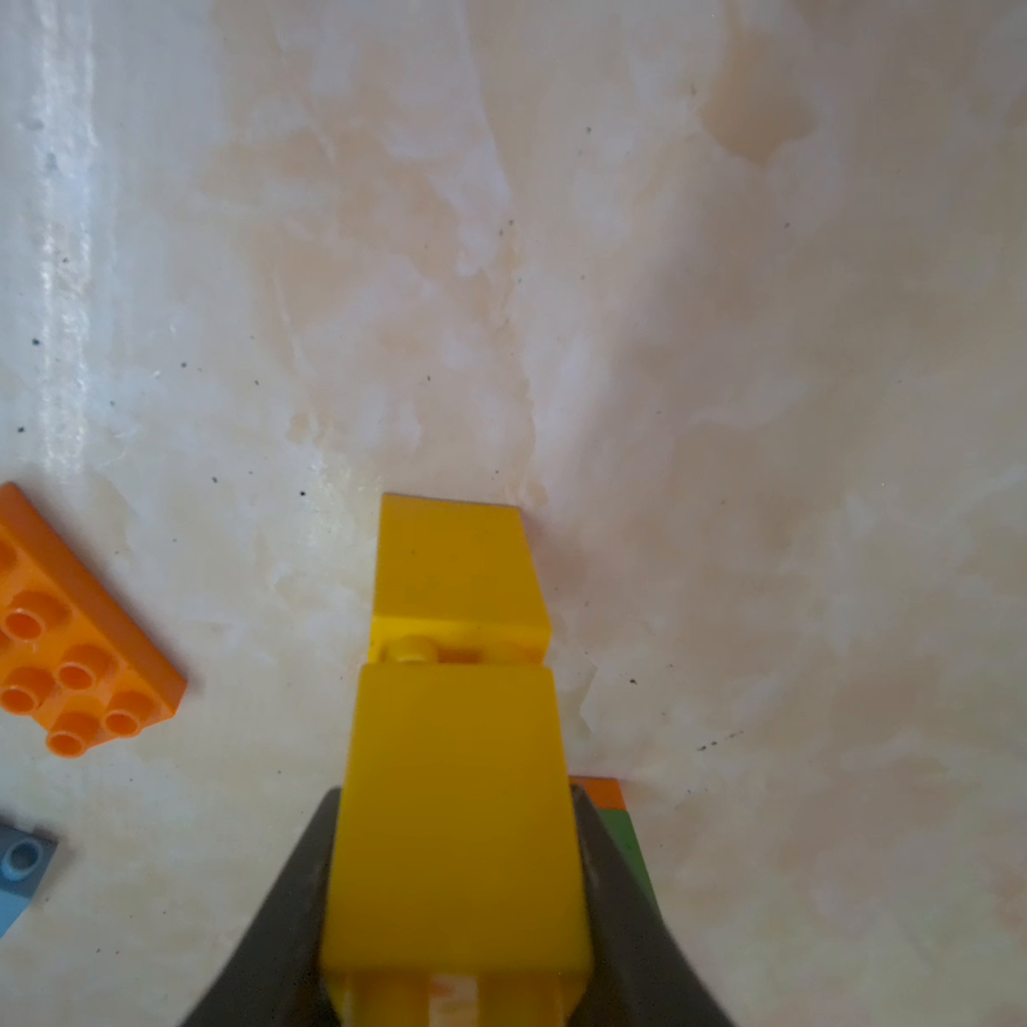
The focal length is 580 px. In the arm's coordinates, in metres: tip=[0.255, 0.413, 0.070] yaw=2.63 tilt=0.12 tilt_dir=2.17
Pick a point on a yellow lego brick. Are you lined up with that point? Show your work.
Yellow lego brick: pixel (457, 893)
Spot straight below the gripper: (425, 588)
Offset right in the picture ≈ -0.001 m
Offset up in the picture ≈ 0.022 m (measured in the arm's xy plane; from this camera angle, the point appears below the landing spot)
Picture right, in the arm's axes = (cos(yaw), sin(yaw)) = (cos(2.63), sin(2.63)) = (-0.872, 0.490)
Picture up, in the arm's axes = (-sin(yaw), cos(yaw)) = (-0.490, -0.872)
Move = offset right * picture right + offset up * picture up = -0.001 * (-0.872, 0.490) + 0.022 * (-0.490, -0.872) = (-0.010, -0.020) m
Goal = tip + move = (0.255, 0.413) + (-0.010, -0.020) = (0.245, 0.393) m
Length of the move = sqrt((-0.010)^2 + (-0.020)^2) = 0.022 m
Lined up (within 0.02 m)? 0.022 >= 0.02, so no
